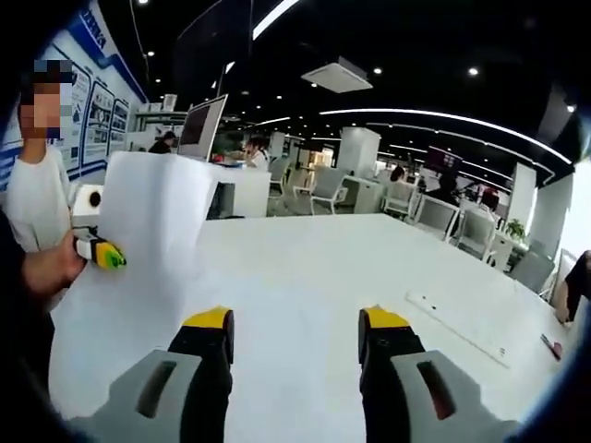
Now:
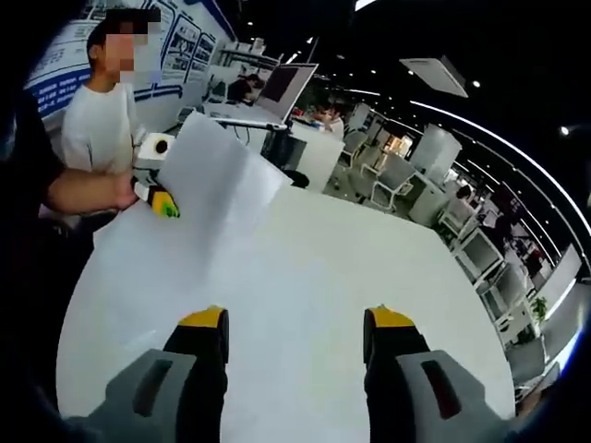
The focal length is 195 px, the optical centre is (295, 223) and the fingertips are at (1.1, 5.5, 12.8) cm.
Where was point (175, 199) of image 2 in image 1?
[119, 248]
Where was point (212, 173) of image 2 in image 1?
[146, 208]
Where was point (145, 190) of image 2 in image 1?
[87, 246]
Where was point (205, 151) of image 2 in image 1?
[135, 188]
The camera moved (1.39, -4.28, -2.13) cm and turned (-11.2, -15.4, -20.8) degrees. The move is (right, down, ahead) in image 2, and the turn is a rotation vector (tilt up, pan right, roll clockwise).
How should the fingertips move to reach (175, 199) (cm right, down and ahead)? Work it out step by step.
Match in image 1: (119, 248)
Lens distortion: too large to triangulate
Depth ≈ 22.7 cm
Right of the camera ≈ -16.3 cm
Down from the camera ≈ -3.3 cm
From the fingertips = (right, down, depth) - fingertips = (-16.3, -3.3, 22.7) - (1.1, 5.5, 12.8) = (-17.4, -8.8, 9.9) cm
Would closing now pinch that exact spot? no
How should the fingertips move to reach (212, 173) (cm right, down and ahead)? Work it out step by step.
Match in image 1: (146, 208)
Lens distortion: too large to triangulate
Depth ≈ 19.5 cm
Right of the camera ≈ -9.1 cm
Down from the camera ≈ -5.6 cm
From the fingertips = (right, down, depth) - fingertips = (-9.1, -5.6, 19.5) - (1.1, 5.5, 12.8) = (-10.2, -11.1, 6.7) cm
Would closing now pinch that exact spot? no
